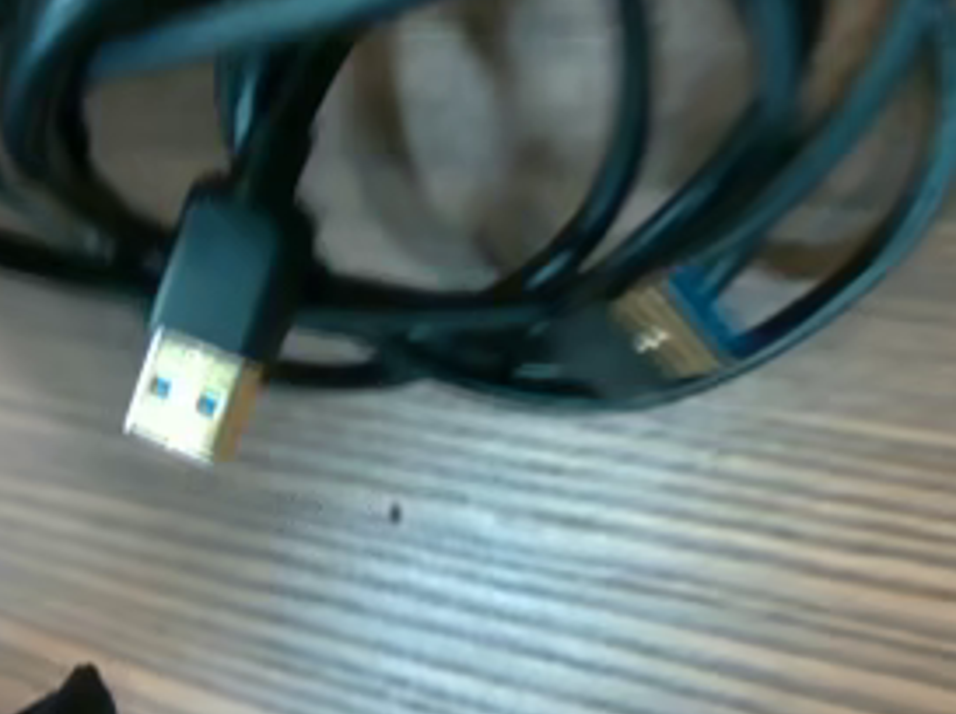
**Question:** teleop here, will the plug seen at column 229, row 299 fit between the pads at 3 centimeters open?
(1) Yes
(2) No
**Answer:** 1

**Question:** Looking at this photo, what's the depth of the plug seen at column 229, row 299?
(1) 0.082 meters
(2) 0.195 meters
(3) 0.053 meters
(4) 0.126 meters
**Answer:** 4

